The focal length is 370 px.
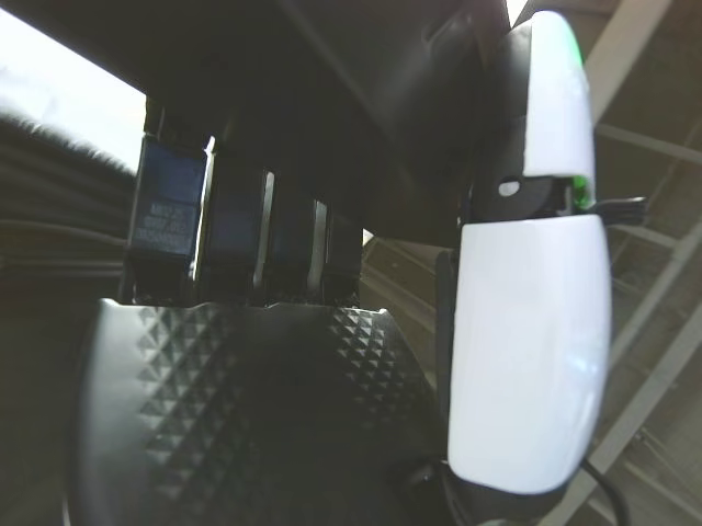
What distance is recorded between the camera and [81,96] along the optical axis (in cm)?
32.3

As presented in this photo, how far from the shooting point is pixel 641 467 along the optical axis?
199.1cm

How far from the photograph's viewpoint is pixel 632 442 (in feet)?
6.63

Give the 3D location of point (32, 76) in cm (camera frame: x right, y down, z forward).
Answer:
(-28.0, -18.1, 29.6)

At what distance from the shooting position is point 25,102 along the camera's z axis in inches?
12.05

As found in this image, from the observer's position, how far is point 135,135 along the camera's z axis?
1.207ft

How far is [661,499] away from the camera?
1.92m

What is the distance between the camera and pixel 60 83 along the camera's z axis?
0.31 metres

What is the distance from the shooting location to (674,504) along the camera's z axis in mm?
1884

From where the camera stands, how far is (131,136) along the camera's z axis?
1.201 feet
